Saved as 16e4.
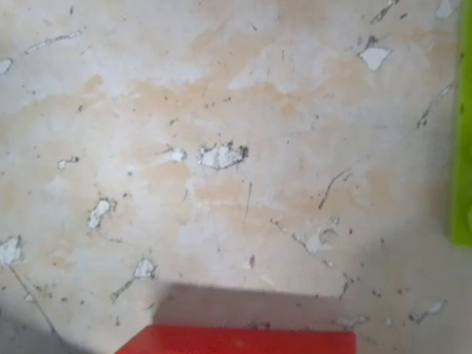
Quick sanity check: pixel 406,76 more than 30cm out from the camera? No.
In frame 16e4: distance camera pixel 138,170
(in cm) 14.0cm.
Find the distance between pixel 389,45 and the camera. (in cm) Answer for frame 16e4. 11.5cm.
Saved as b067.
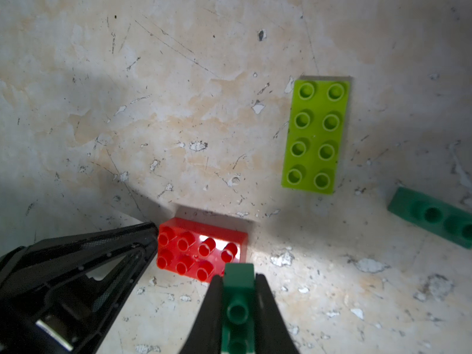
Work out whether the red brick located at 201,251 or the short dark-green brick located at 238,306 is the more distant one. The red brick.
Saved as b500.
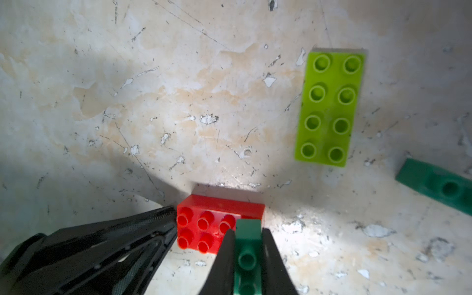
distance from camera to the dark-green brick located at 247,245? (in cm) 8.2cm.
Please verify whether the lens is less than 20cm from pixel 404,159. Yes.
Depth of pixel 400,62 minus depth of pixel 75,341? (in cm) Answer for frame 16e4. -3.4cm.
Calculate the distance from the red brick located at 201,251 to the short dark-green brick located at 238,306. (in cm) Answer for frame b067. 6.2cm.
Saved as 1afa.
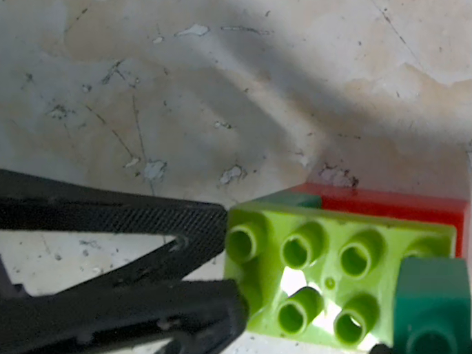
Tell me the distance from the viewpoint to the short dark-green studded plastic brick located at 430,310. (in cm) 7.8cm.
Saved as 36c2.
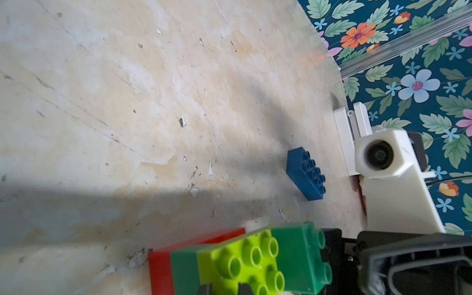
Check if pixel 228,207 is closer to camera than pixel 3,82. No.
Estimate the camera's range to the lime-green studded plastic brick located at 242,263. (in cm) 9.0cm.
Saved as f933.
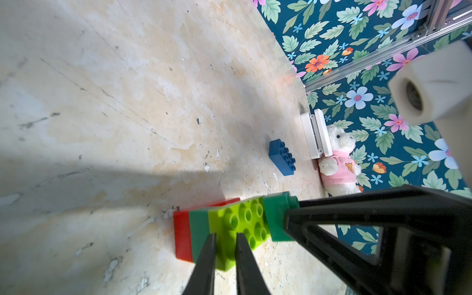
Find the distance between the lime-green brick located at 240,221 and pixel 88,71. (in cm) 12.3cm.
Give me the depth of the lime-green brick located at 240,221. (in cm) 9.5cm.
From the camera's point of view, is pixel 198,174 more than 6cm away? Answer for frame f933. Yes.
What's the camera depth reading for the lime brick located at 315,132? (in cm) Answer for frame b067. 12.0cm.
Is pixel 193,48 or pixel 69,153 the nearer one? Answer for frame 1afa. Pixel 193,48.
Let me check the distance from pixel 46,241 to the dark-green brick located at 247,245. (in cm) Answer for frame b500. 12.7cm.
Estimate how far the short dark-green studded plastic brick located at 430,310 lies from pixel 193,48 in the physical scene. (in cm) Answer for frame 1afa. 14.9cm.
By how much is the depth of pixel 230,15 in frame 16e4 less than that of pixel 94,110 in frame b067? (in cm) 5.0cm.
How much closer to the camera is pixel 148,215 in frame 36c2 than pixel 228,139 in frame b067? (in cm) 2.5cm.
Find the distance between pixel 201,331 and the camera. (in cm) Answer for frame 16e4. 13.0cm.
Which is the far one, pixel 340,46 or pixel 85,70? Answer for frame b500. Pixel 85,70.
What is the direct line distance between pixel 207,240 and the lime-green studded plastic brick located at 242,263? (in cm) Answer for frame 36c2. 4.6cm.
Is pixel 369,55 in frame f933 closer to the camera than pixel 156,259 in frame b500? No.
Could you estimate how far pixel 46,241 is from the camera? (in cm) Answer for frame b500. 10.3cm.
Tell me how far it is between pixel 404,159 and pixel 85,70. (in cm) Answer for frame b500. 26.0cm.
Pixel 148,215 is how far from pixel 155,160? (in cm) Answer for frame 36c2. 2.8cm.
